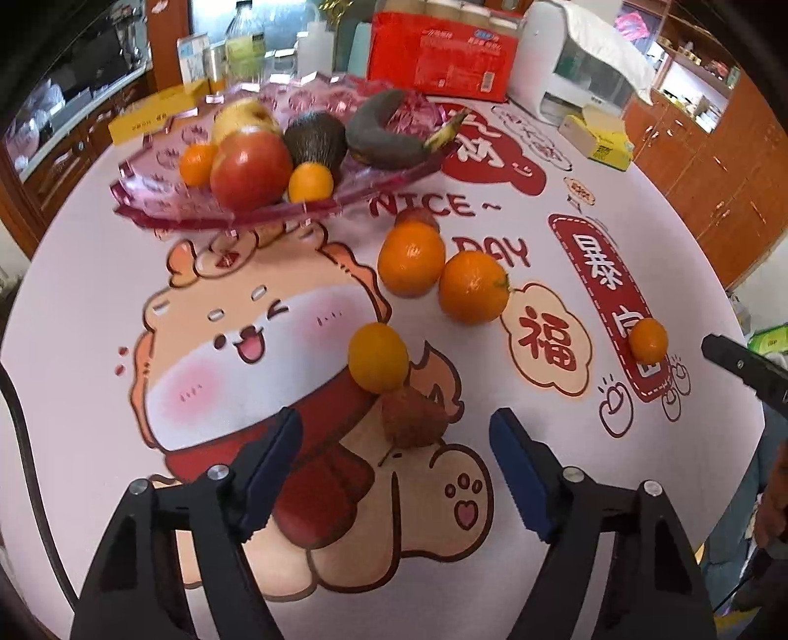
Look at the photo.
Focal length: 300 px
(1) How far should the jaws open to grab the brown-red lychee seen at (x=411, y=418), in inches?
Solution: Around 1.2 in
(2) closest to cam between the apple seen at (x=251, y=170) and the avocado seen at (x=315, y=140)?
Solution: The apple
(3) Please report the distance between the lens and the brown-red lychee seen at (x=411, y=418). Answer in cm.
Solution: Around 13.3 cm
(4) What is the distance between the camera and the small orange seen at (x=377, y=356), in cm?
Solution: Around 14.4 cm
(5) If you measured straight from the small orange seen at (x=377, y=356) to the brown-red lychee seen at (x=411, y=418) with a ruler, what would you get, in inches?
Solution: Around 1.3 in
